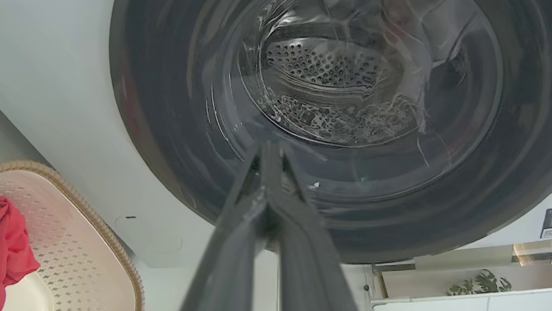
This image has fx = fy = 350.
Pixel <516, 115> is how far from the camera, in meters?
0.339 m
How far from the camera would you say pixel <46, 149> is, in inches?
18.3 in
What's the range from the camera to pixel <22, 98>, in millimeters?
414 mm
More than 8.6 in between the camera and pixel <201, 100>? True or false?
True
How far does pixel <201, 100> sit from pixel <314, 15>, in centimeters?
15.2 cm
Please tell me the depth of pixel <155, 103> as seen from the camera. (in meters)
0.373 m
